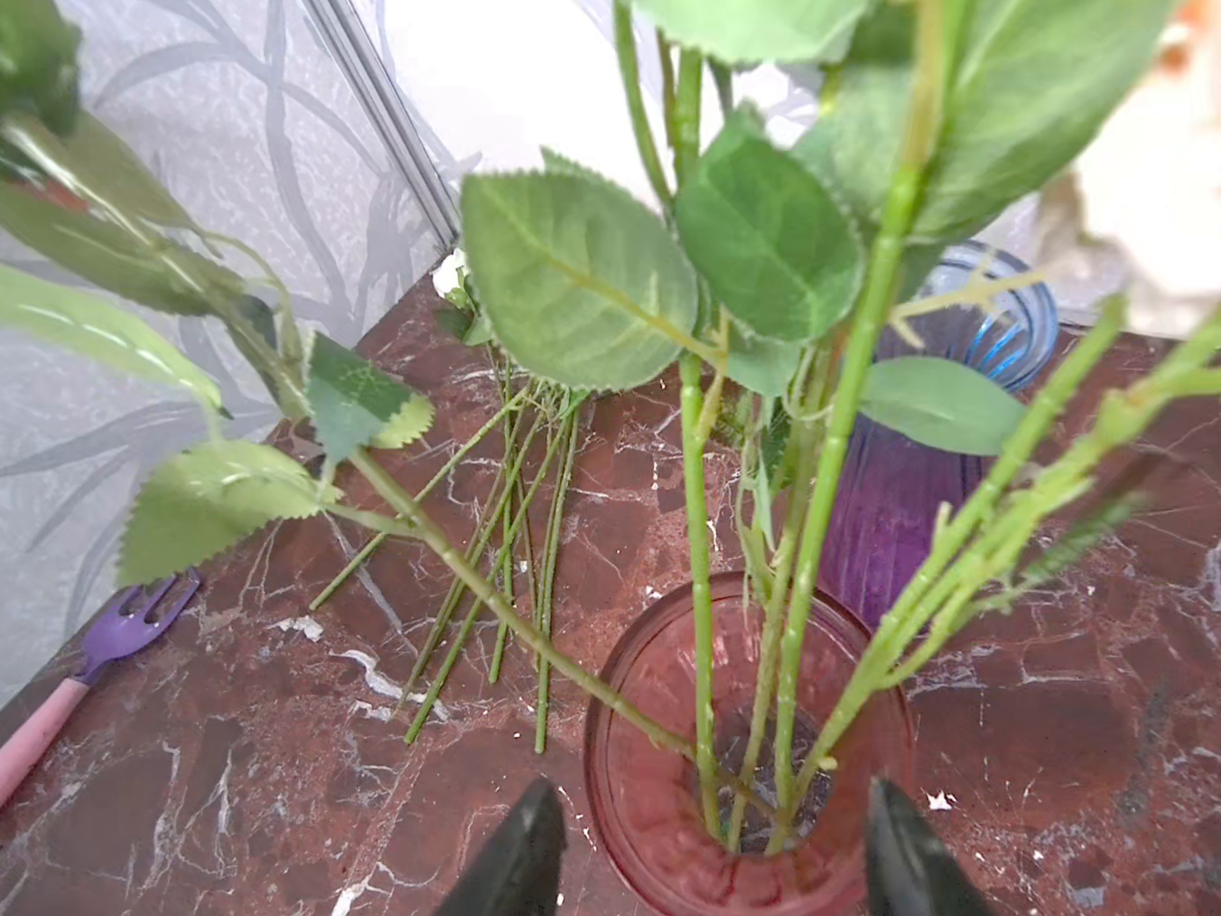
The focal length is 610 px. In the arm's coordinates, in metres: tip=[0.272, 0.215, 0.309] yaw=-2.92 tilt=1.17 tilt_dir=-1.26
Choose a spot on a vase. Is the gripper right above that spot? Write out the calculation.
Vase: at (747, 900)
Spot straight below the gripper: (768, 891)
Error right in the image: about -0.007 m
Error up in the image: about -0.002 m
Image right, in the arm's axes = (cos(yaw), sin(yaw)) = (cos(-2.92), sin(-2.92)) = (-0.976, -0.220)
Image up, in the arm's axes = (-sin(yaw), cos(yaw)) = (0.220, -0.976)
Move = error right * image right + error up * image up = -0.007 * (-0.976, -0.220) + (-0.002) * (0.220, -0.976) = (0.006, 0.003) m
Goal = tip + move = (0.272, 0.215) + (0.006, 0.003) = (0.278, 0.218) m
Length of the move = sqrt(0.006^2 + 0.003^2) = 0.007 m
Lined up (within 0.02 m)? 0.007 < 0.02, so yes
